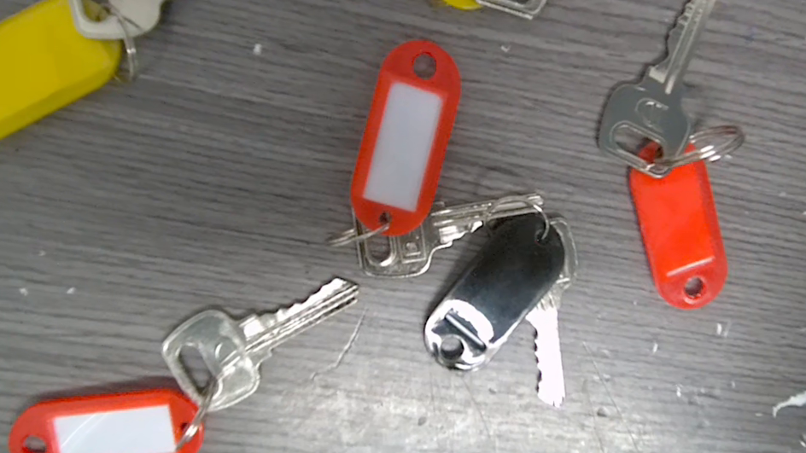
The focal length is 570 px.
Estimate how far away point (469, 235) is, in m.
0.162
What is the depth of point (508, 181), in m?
0.162
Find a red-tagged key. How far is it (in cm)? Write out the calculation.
Location: (416, 98)
Endpoints: (366, 128), (445, 149)
Span in the image = sqrt((445 - 366)^2 + (149 - 128)^2) = 82 px
Real span: about 2.1 cm
Depth = focal length * real span / span in the image = 570 * 2.1 / 82 = 14.6 cm
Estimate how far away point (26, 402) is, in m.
0.151
